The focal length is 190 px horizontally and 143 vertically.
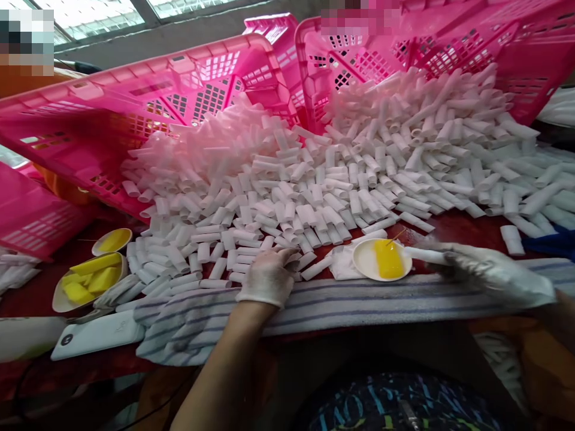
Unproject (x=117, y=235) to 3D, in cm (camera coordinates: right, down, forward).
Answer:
(-43.4, 6.9, 54.6)

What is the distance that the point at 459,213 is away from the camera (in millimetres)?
354

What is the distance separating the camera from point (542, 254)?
0.857 ft

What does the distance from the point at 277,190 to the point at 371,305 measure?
1.140 feet

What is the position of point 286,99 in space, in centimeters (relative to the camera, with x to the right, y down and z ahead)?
(0.1, -33.2, 41.3)

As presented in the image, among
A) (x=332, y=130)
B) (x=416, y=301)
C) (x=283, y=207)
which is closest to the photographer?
(x=416, y=301)

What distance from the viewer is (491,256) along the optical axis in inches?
8.01

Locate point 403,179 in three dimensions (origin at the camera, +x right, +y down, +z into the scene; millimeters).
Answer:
(254, -106, 385)

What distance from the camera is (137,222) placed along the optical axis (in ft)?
2.04

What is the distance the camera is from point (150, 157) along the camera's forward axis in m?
0.48

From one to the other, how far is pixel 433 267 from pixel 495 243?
181 millimetres

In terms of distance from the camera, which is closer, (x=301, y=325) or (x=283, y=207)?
(x=301, y=325)

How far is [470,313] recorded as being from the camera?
24.2 centimetres

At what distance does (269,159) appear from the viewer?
0.45 metres

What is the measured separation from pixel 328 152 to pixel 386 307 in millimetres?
432

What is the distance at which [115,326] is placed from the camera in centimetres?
37.4

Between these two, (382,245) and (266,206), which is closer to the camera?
(382,245)

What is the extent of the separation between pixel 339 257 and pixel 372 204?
160 mm

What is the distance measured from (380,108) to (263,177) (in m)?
0.35

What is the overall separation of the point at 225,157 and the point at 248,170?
0.07 meters

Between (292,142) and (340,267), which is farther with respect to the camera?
(292,142)

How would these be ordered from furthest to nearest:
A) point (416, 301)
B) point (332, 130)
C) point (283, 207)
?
point (332, 130)
point (283, 207)
point (416, 301)

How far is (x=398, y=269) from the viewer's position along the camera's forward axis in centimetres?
29.1
